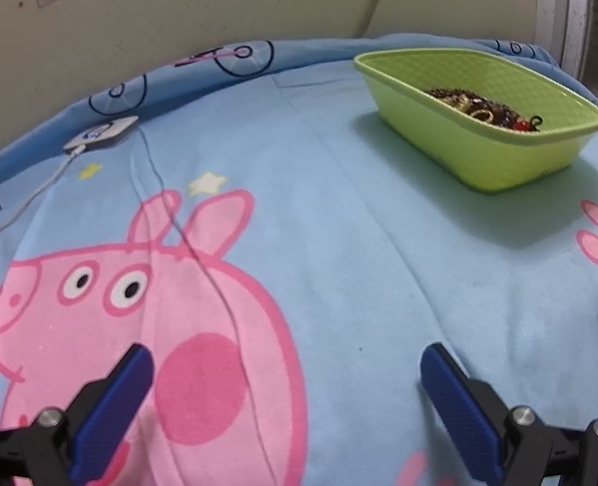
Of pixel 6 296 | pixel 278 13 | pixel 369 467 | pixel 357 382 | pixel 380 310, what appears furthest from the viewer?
pixel 278 13

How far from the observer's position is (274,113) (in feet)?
0.932

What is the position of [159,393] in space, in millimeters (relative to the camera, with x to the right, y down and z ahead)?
(-58, 62, 117)

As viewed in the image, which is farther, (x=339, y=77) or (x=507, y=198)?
(x=339, y=77)

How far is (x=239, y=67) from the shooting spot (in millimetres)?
326

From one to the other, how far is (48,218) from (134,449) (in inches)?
8.61

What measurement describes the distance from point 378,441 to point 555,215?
0.173 m

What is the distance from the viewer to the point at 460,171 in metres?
0.182

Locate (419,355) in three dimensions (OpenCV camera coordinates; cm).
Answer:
(4.8, 4.4, 11.8)

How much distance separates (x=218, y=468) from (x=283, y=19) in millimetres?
426

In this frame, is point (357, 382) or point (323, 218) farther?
point (323, 218)

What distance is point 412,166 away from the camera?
20.5 centimetres

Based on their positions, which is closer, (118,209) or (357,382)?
(357,382)

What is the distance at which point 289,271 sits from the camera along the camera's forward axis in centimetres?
15.5

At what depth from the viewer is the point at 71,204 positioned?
0.229 meters

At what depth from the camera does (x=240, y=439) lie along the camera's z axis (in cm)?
10.3

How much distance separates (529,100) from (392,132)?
15.0 centimetres

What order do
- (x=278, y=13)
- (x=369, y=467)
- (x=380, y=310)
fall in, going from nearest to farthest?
(x=369, y=467) → (x=380, y=310) → (x=278, y=13)

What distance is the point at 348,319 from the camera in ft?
0.439

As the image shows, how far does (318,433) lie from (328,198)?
0.419 ft

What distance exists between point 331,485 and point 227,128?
0.269 meters

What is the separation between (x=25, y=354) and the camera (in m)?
0.131

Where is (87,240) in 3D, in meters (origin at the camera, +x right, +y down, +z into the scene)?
(-0.144, -0.004, 0.191)
